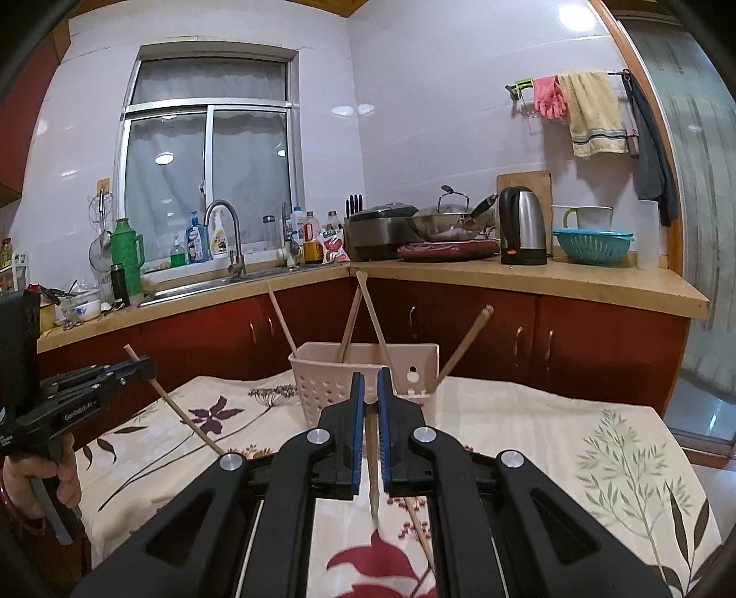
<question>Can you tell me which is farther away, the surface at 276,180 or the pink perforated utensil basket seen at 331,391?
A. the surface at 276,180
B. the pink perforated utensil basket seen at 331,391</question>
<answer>A.</answer>
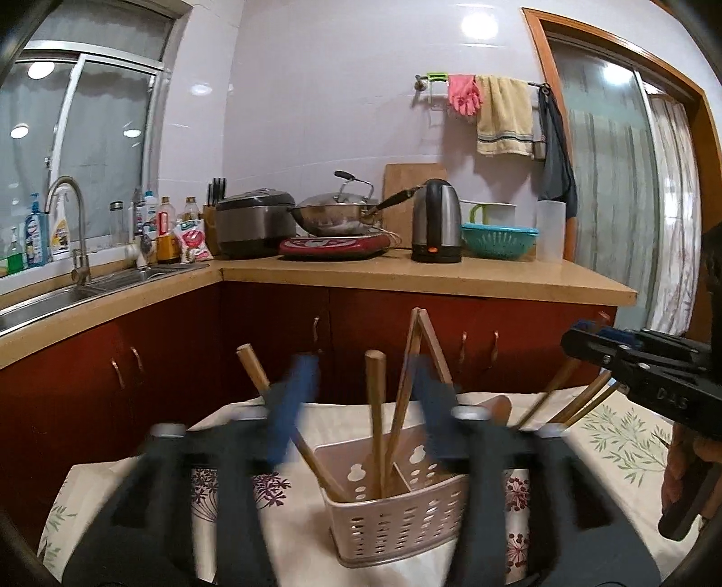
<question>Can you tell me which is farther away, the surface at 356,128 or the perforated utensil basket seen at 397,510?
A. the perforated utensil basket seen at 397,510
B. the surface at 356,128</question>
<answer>B.</answer>
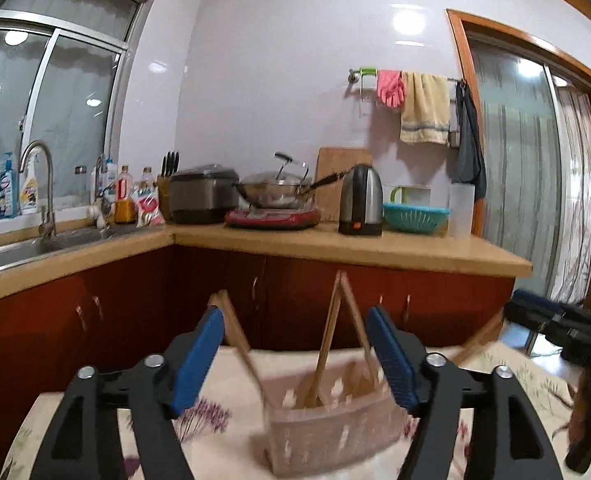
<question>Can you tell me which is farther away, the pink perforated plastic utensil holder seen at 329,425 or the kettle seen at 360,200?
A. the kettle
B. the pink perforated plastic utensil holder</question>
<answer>A.</answer>
